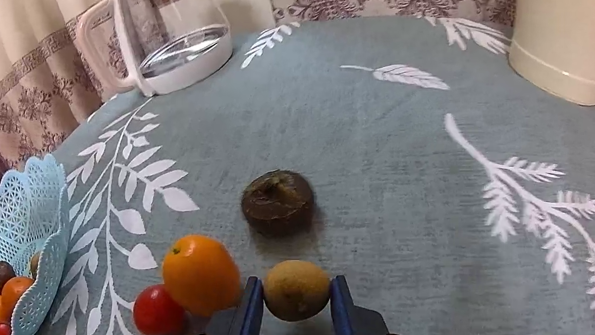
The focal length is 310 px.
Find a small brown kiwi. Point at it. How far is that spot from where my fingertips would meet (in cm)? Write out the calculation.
Where the fingertips would meet: at (299, 291), depth ≈ 12.9 cm
Small brown kiwi: at (295, 286), depth ≈ 11.1 cm
Forward = object depth − fingertip depth = 11.1 − 12.9 = -1.8 cm
Right of the fingertips ≈ -0.2 cm
Down from the fingertips ≈ -0.7 cm
Straight-line distance = √(forward² + right² + down²) = √((-1.8)² + (-0.2)² + (-0.7)²) = 1.9 cm
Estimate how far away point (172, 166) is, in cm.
23.5
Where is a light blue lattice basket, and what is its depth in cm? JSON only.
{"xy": [39, 223], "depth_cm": 21.9}
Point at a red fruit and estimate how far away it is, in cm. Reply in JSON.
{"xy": [157, 315], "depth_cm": 12.9}
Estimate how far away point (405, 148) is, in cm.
19.1
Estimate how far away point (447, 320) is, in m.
0.117
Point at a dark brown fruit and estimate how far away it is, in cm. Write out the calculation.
Pixel: (278, 201)
Edge pixels: (244, 215), (313, 192)
Apparent size = √((313 − 244)² + (215 − 192)²) = 73 px
True size ≈ 3.9 cm
Depth = focal length × true size ÷ apparent size = 310 × 3.9 ÷ 73 = 16.6 cm
